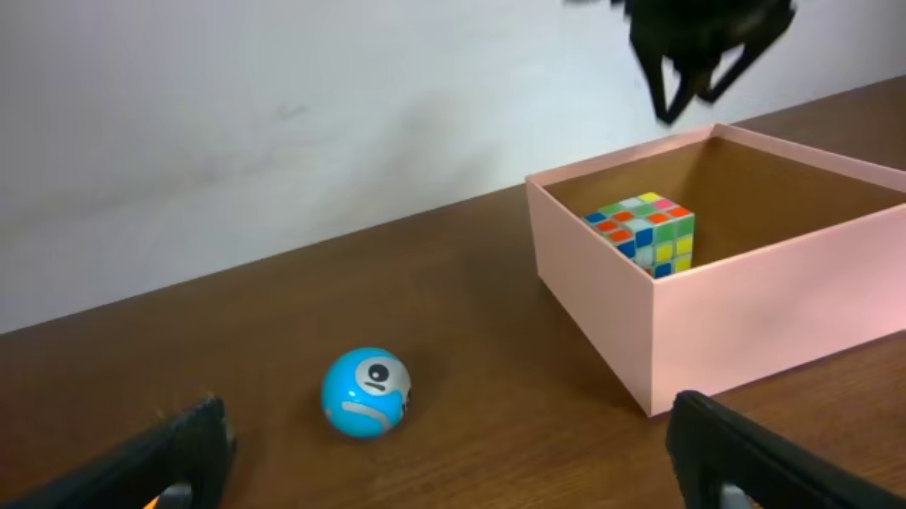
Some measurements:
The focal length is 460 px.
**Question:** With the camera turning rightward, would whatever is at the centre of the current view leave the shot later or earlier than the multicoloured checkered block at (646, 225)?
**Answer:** earlier

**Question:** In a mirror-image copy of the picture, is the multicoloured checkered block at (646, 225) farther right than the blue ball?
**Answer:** no

